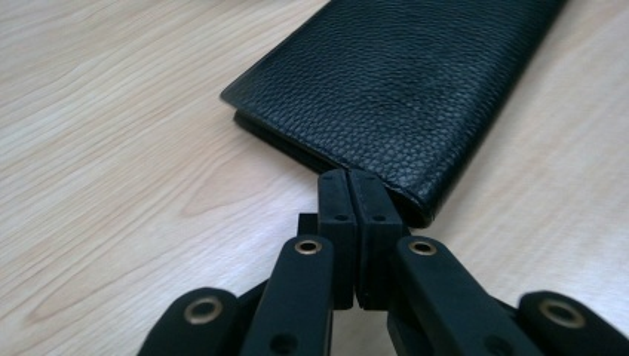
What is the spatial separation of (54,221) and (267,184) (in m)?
0.088

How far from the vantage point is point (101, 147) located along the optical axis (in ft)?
0.483

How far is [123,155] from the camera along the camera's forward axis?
143 millimetres

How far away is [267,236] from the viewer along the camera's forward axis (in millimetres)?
115

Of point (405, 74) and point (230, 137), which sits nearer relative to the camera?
point (405, 74)

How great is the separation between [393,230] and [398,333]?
0.072 feet

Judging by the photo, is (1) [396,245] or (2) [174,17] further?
(2) [174,17]

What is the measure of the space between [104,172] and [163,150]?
27mm

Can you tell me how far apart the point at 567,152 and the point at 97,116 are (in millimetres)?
208

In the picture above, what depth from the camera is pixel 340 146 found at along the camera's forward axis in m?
0.102

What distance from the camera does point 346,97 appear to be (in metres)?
0.116

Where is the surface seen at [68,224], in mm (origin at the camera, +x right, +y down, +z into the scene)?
(-98, 18, 127)

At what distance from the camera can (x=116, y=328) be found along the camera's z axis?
10.4 cm

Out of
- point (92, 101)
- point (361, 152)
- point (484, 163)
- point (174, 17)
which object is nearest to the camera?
point (361, 152)

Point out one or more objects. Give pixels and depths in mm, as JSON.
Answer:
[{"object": "black leather wallet", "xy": [404, 89], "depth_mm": 113}]

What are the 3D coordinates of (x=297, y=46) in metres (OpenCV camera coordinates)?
(-0.008, -0.059, 0.144)

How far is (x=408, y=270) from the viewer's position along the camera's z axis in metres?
0.063

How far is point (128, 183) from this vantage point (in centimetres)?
13.5
